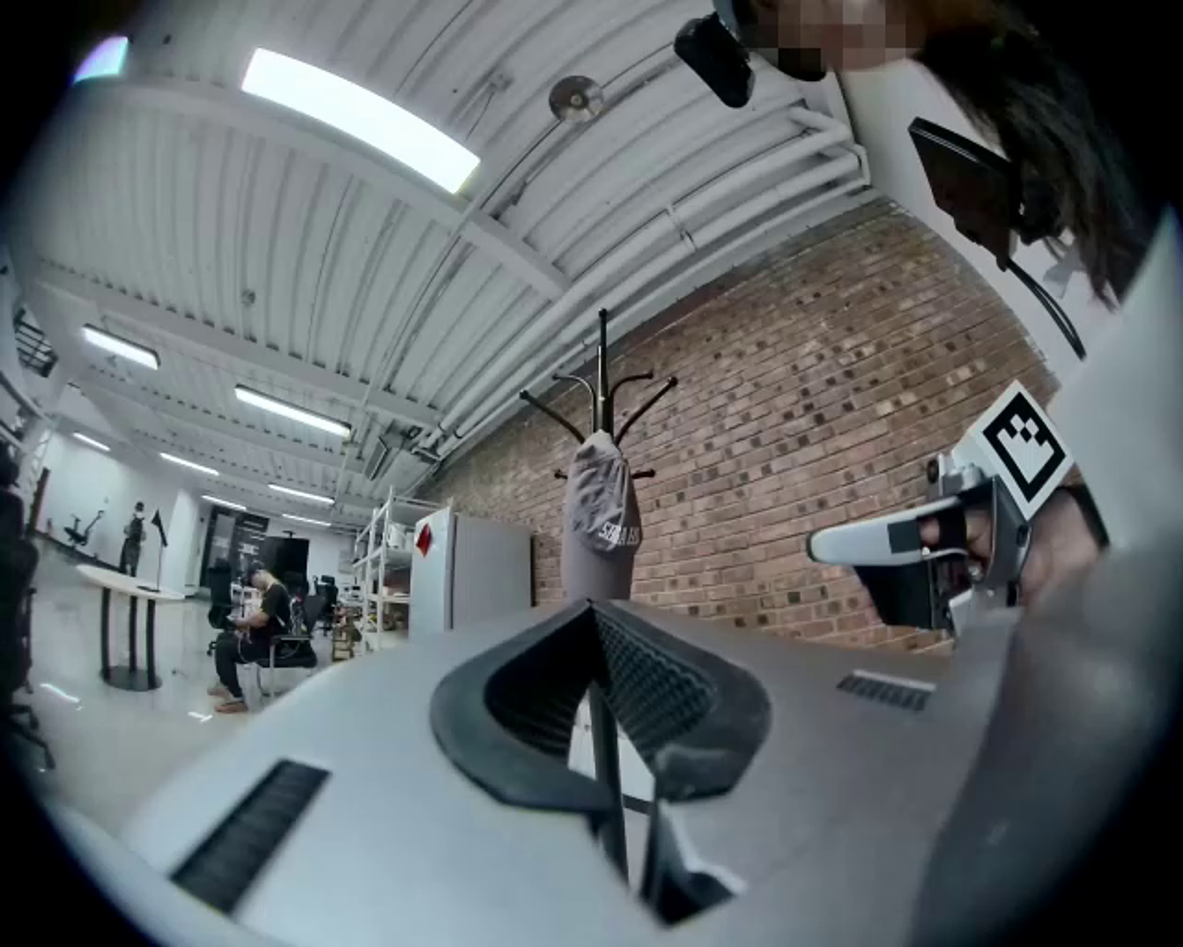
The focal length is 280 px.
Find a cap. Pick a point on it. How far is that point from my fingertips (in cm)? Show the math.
Where the fingertips would meet: at (611, 599), depth ≈ 11.0 cm
Cap: at (601, 518), depth ≈ 41.6 cm
Ahead = object depth - fingertip depth = 41.6 - 11.0 = 30.6 cm
Right of the fingertips ≈ 0.6 cm
Down from the fingertips ≈ 1.9 cm
Distance = √(ahead² + right² + down²) = √(30.6² + 0.6² + 1.9²) = 30.7 cm
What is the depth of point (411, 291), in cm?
153.8
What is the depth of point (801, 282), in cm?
103.5
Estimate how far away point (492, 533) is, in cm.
148.2
